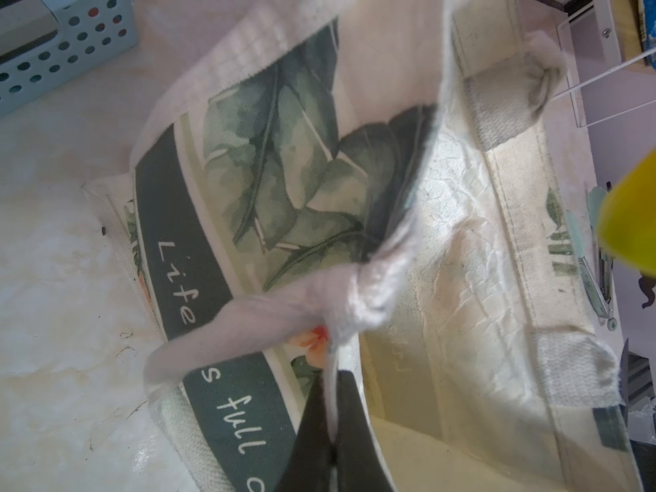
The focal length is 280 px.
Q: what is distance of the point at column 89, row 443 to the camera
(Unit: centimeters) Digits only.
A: 22.6
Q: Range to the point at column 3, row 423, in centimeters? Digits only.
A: 20.8
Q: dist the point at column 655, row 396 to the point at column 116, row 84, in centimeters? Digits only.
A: 101.5
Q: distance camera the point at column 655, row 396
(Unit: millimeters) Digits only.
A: 569
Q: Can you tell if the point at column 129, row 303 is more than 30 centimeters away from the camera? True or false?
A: false
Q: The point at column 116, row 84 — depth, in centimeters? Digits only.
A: 24.5
